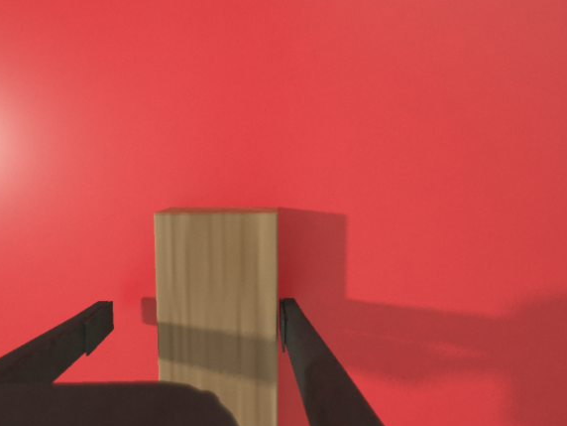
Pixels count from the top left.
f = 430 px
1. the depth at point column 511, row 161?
18.0 cm
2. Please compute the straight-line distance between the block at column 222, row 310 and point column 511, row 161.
13.2 cm
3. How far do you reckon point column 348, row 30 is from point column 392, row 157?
5.4 cm
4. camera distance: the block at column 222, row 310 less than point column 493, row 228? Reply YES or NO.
YES
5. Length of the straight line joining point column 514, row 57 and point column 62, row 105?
18.4 cm
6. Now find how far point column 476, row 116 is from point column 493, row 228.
4.7 cm
